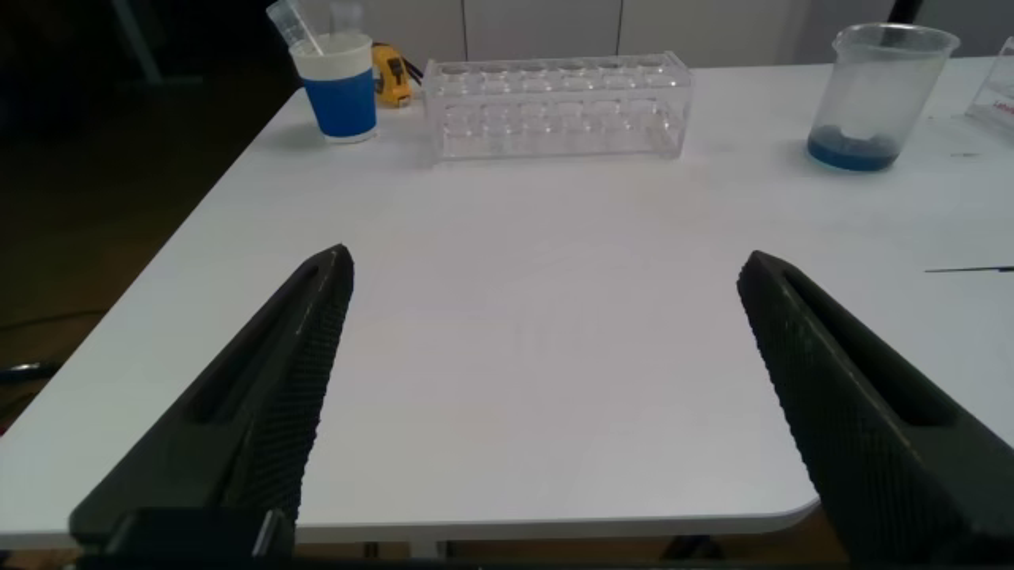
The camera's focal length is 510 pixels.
Prompt: Please work out how wide the blue paper cup is. In centimetres, please.
Response: About 6.3 cm

Prompt: Estimate the distance between the camera and the blue paper cup. In centimetres, please.
Response: About 47.8 cm

Prompt: Whats the length of the blue paper cup
In centimetres, please.
Response: About 9.7 cm

